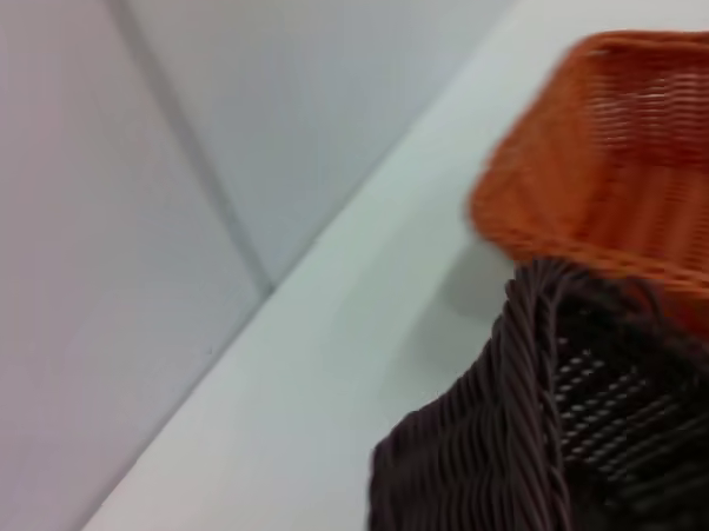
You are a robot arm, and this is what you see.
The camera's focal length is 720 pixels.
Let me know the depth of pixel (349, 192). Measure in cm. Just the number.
63.5
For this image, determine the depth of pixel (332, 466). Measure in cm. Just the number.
46.0
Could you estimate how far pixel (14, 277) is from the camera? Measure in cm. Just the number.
39.6
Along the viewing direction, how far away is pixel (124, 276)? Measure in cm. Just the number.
45.8
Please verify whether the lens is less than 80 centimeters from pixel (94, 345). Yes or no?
Yes
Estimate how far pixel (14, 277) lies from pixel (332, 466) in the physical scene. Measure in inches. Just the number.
8.7
